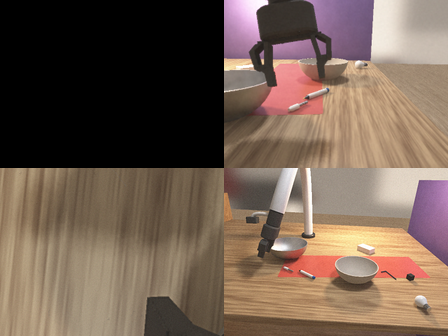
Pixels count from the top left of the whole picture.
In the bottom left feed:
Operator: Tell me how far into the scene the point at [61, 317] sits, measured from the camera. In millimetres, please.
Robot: 196 mm
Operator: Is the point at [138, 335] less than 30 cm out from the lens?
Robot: yes
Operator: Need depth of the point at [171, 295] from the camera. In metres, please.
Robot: 0.20 m
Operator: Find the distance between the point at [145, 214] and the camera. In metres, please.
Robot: 0.19 m
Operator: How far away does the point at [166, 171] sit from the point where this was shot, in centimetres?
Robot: 19 cm
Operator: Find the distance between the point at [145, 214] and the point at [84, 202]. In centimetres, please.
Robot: 5 cm
